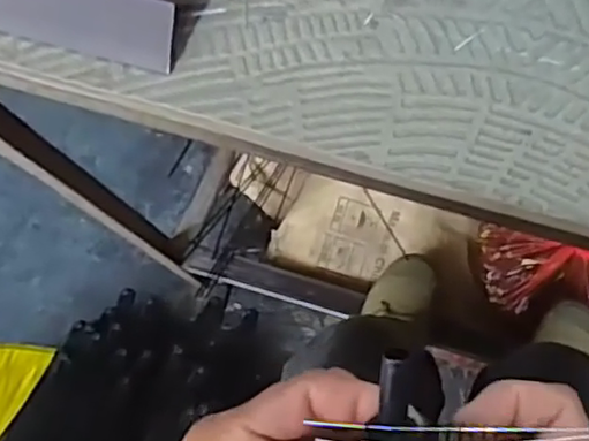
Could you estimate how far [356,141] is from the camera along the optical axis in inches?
13.25

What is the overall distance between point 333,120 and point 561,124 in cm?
11.0

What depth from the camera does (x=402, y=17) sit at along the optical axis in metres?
0.353

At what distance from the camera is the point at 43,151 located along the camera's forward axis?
0.719 meters

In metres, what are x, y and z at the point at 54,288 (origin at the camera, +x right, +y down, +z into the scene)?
(-0.371, 0.106, 1.254)

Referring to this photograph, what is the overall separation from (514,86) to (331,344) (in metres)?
0.256

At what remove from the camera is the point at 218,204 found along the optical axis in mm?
1087

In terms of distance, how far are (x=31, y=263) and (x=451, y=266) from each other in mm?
699

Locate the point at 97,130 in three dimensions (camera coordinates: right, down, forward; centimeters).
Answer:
(-34.1, -16.6, 137.4)

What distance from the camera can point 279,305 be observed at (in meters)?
1.150

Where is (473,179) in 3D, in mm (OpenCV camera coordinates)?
(83, -19, 316)

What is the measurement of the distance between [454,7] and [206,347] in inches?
31.03

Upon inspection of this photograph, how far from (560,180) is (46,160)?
544 mm

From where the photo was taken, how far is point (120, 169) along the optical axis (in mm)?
1329

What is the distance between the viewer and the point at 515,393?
24.3 cm

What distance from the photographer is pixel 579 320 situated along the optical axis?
2.880ft

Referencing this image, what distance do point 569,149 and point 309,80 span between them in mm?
131

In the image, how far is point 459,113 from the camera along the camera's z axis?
0.331 metres
